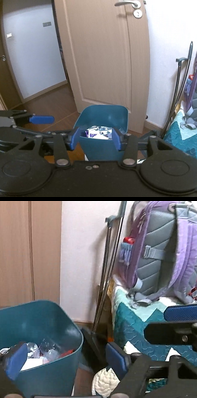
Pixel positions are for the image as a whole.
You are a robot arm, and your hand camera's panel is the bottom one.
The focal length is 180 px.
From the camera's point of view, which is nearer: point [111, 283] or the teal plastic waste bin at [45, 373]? the teal plastic waste bin at [45, 373]
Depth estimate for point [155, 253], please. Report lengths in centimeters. roughly 62.8 cm
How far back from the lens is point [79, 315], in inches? roughly 40.5 in
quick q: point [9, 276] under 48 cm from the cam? no
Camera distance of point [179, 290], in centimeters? roughly 70.6 cm
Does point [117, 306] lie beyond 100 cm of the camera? no
